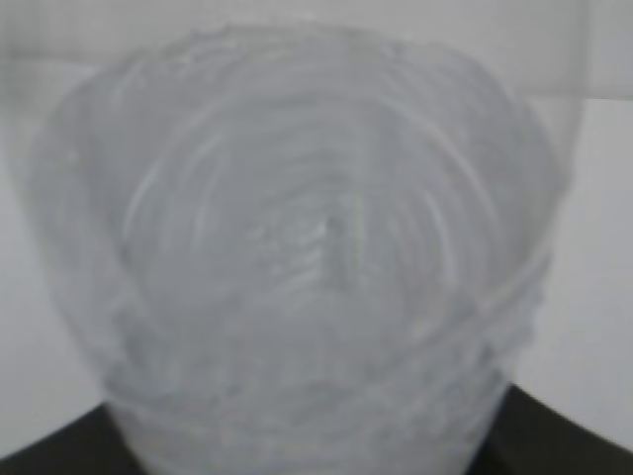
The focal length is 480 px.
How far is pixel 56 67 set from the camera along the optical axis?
16.07 inches

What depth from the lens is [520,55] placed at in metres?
0.392

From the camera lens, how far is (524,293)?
253mm

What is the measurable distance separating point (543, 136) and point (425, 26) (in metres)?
0.123

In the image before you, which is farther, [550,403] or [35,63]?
[35,63]

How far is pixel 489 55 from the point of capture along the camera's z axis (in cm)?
39.5

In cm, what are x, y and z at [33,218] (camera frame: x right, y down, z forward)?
(-16.4, -0.1, 28.2)

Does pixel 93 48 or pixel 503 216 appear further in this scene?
pixel 93 48

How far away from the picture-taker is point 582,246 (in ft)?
0.914

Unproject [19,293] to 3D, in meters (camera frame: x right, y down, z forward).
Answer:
(-0.149, 0.037, 0.243)

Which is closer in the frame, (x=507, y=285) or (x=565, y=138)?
(x=507, y=285)

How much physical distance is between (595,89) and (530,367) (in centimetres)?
29.0

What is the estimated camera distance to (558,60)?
39.3 centimetres

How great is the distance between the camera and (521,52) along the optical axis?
391 millimetres

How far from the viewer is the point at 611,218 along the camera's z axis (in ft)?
0.975

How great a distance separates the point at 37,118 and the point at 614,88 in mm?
451

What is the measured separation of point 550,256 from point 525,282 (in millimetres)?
27
